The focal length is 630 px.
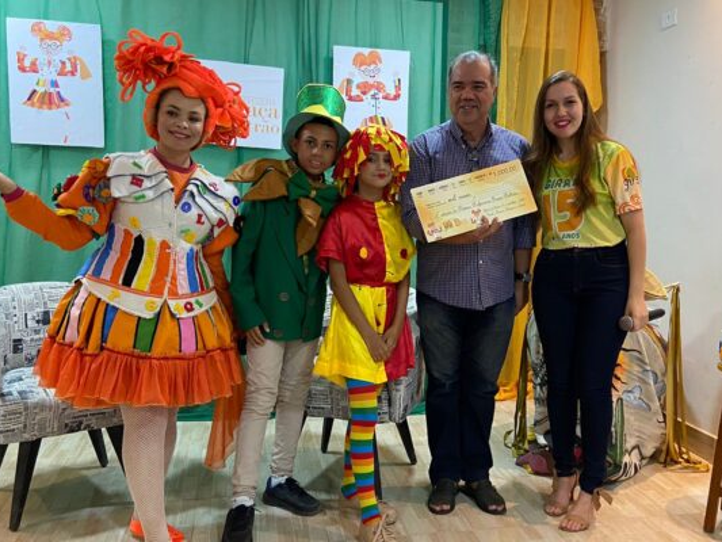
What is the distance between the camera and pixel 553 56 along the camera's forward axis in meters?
3.13

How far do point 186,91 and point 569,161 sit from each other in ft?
3.81

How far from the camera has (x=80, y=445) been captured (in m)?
2.74

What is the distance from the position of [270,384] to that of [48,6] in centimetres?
196

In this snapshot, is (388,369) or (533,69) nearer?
(388,369)

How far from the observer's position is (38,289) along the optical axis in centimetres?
248

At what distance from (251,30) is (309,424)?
1.83 m

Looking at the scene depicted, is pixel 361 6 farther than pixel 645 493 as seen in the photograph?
Yes

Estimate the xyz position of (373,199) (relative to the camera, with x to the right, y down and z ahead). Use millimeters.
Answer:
(38, -215, 1915)

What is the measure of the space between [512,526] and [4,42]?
2.75 m

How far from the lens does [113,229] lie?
1.70m

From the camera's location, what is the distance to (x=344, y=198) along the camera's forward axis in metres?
1.93

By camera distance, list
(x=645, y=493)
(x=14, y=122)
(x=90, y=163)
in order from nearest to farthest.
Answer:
(x=90, y=163)
(x=645, y=493)
(x=14, y=122)

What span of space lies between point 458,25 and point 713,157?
52.3 inches

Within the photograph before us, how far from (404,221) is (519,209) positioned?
1.17ft

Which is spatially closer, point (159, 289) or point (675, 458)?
point (159, 289)

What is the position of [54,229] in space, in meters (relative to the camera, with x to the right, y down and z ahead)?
(-0.77, -0.10, 1.66)

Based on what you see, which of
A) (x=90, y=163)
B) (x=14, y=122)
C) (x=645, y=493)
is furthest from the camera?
(x=14, y=122)

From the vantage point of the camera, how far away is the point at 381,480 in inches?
93.8

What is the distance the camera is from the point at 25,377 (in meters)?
2.23

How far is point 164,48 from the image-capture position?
165 centimetres

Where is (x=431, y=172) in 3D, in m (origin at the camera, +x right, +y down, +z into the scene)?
(0.23, -0.32, 2.06)

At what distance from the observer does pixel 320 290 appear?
1963 millimetres
